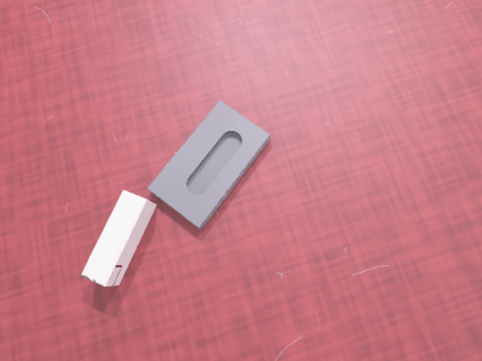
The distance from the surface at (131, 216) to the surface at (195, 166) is 0.05 m.
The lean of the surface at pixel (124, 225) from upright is 89°.
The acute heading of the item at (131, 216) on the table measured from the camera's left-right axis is 68°.
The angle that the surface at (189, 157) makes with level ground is 0°.
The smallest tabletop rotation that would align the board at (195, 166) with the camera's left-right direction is 53°.
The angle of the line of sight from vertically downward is 13°.
